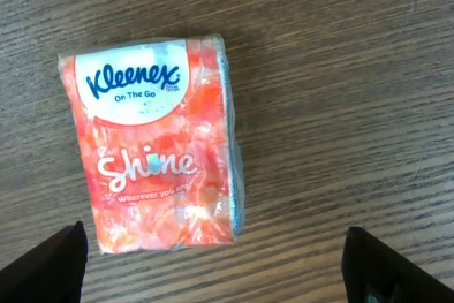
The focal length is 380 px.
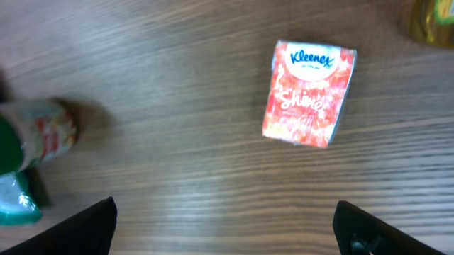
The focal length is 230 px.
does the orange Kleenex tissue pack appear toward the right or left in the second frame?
right

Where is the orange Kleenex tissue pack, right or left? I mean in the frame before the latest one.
left

